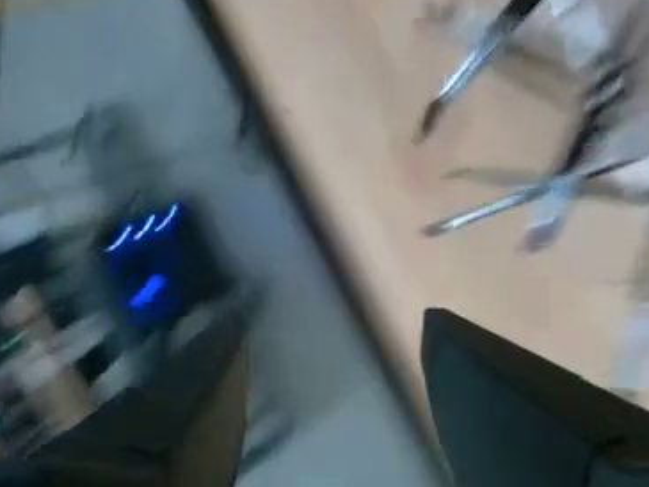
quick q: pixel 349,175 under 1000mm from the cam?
Yes

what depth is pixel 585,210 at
~14.1in

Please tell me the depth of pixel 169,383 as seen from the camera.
~2.9in

